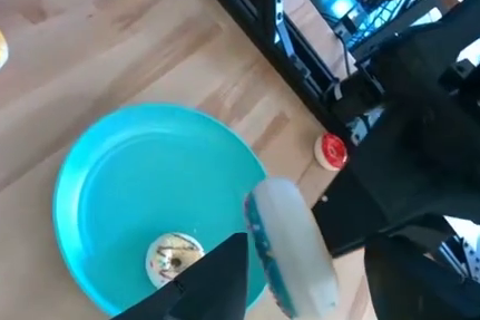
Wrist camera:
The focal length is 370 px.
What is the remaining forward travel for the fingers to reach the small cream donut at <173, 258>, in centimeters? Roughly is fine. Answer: About 15 cm, forward only.
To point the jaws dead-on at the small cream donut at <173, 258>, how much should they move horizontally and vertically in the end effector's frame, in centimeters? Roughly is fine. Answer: The gripper should go 9 cm left and 9 cm down.
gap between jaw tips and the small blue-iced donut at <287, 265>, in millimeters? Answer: About 9 mm straight-line.
